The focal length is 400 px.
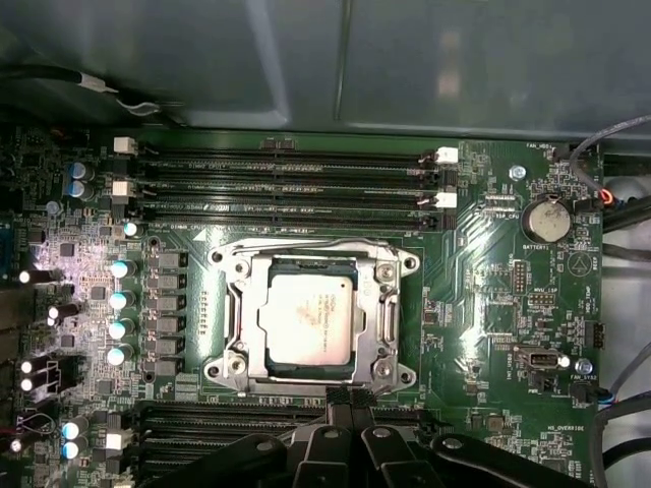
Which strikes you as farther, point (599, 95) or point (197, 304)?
point (197, 304)

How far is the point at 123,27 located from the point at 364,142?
4.42 inches

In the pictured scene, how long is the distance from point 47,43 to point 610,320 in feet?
0.916

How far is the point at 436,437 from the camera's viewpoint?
106 millimetres

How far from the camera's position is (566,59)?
12.5cm

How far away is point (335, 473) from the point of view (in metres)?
0.085

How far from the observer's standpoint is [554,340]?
19.8 cm

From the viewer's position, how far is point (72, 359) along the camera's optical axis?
0.196 meters

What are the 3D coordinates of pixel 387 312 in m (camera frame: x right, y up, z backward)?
(0.029, -0.030, -0.191)

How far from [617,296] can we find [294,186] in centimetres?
18.2

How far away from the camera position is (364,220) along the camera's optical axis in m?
0.194

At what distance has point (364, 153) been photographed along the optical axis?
195 mm

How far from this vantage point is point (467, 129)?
192 millimetres

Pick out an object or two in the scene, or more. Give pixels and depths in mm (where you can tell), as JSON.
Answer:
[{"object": "cpu cover", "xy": [241, 306], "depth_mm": 192}, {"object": "thin lever wire", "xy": [305, 243]}]

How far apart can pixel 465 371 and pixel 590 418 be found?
6.7 centimetres

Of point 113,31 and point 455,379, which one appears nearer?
point 113,31

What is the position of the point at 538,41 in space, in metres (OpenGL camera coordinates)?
(0.062, 0.060, -0.115)

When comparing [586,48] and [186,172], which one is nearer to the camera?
[586,48]
